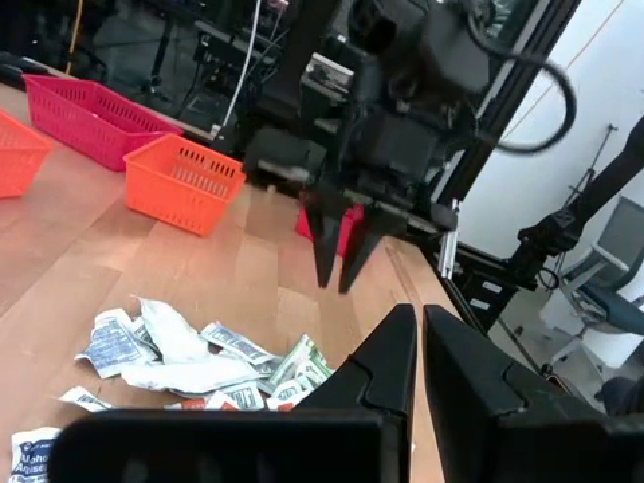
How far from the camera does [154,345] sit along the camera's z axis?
0.326m

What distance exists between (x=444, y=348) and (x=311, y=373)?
0.952 feet

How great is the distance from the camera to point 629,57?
88.57 inches

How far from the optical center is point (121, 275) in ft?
1.284

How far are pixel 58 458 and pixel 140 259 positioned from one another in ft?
1.354

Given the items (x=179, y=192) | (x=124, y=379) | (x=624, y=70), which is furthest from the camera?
(x=624, y=70)

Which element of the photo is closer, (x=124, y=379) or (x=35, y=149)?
(x=124, y=379)

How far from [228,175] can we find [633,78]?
8.773ft

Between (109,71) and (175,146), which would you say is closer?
(175,146)

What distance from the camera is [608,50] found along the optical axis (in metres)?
2.248

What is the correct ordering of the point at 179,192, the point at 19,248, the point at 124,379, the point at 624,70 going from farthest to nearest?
1. the point at 624,70
2. the point at 179,192
3. the point at 19,248
4. the point at 124,379

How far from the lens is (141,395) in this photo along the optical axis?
29.1 centimetres

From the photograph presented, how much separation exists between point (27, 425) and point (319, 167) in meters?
0.244

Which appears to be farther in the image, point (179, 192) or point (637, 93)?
point (637, 93)

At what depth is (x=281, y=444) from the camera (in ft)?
0.117

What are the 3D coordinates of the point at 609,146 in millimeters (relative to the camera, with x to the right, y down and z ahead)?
(1736, -574, 2446)

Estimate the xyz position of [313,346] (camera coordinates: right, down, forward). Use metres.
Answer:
(-0.007, 0.093, 0.387)

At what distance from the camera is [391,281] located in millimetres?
629

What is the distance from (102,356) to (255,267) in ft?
0.718

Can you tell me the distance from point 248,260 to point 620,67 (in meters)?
2.693

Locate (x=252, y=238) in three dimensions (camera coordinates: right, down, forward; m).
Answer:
(-0.086, -0.004, 0.564)

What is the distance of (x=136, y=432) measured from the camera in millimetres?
37

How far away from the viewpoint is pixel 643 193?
2.209 metres
